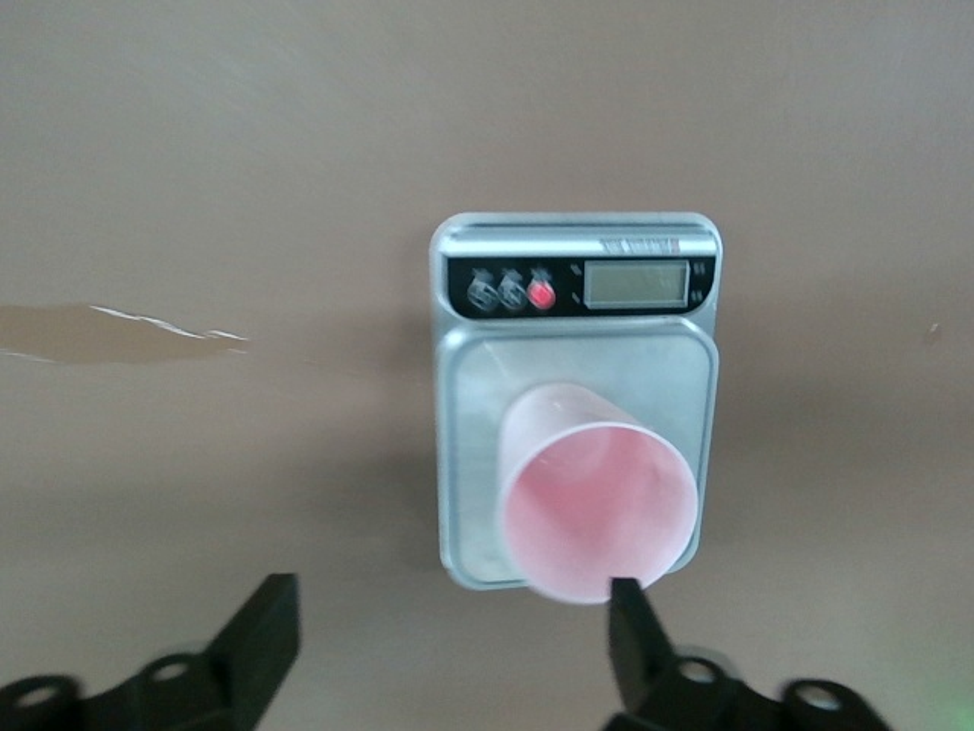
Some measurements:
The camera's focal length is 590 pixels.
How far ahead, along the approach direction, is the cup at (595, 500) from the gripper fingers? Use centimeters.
14.6 cm

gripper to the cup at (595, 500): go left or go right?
right

